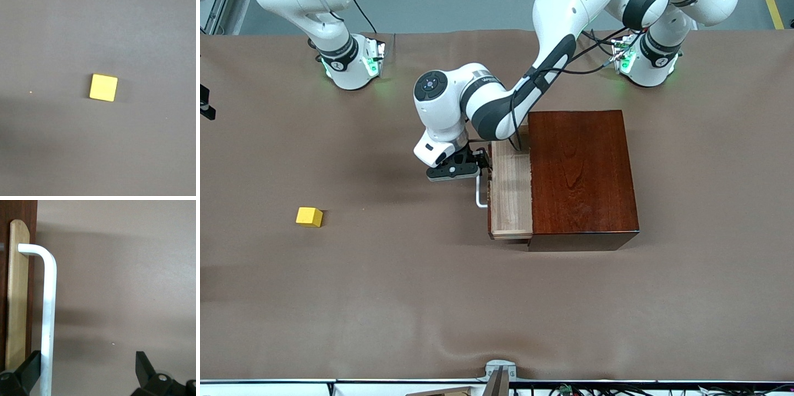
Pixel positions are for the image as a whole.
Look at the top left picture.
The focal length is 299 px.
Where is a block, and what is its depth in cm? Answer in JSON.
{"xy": [104, 88], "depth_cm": 60.2}
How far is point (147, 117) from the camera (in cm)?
65.8
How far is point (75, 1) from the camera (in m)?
0.624
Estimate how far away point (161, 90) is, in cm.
64.9
